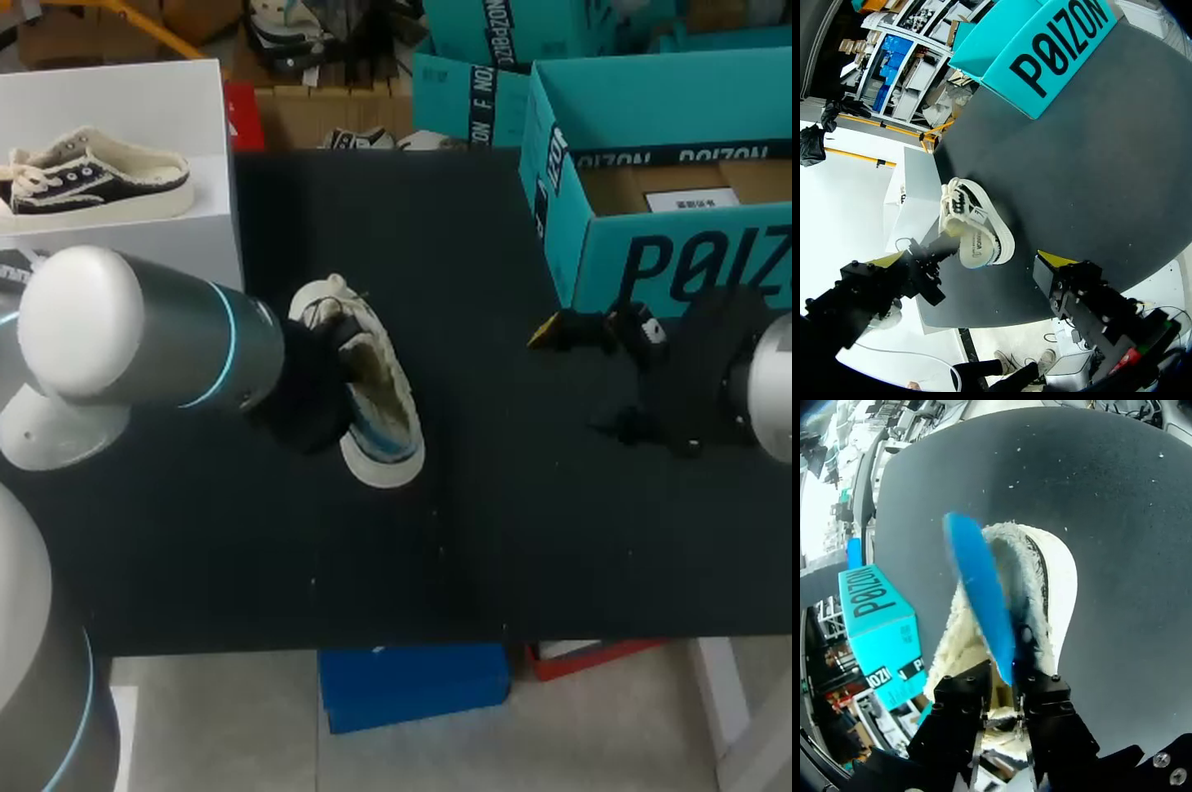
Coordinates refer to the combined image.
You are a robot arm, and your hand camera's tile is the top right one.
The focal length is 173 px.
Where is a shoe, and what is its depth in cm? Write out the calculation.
Position in the image: (975, 225)
Edge pixels: (953, 237), (995, 209)
Size in pixels = √((995 - 953)² + (237 - 209)²) = 50 px
True size ≈ 10.1 cm
Distance from the camera = focal length × true size / size in pixels = 173 × 10.1 / 50 = 34.9 cm
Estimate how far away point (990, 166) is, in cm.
41.4
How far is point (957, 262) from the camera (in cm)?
45.7
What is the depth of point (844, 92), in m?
1.678
